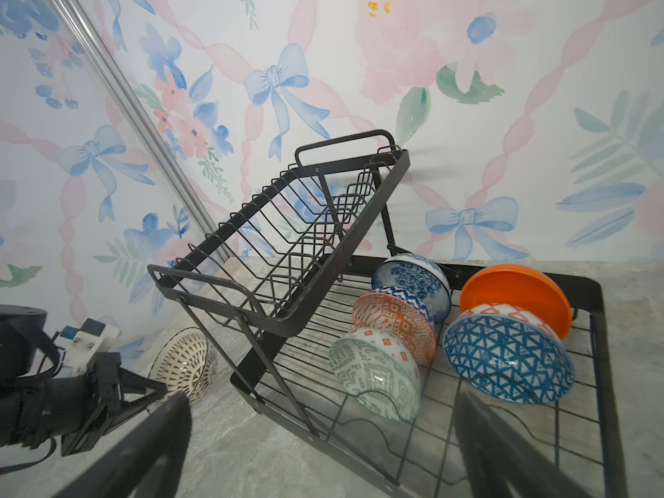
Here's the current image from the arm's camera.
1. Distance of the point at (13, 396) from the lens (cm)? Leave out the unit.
26.3
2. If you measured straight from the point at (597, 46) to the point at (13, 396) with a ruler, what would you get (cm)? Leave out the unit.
70.6
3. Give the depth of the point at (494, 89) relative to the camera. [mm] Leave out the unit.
380
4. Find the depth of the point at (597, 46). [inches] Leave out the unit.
12.7
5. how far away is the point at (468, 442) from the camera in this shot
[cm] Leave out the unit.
8.8
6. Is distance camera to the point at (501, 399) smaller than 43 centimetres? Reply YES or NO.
YES
